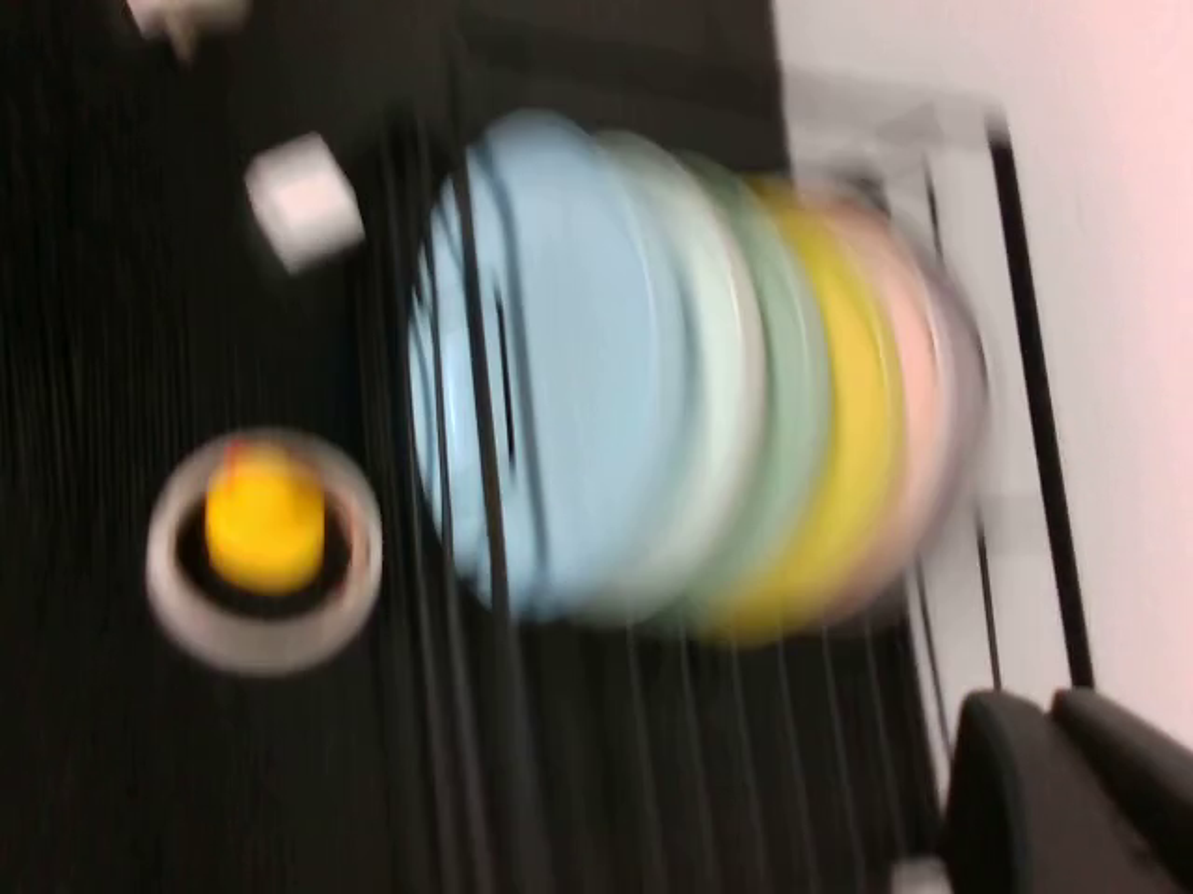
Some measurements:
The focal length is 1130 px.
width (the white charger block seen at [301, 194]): 4 cm
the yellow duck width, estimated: 5 cm
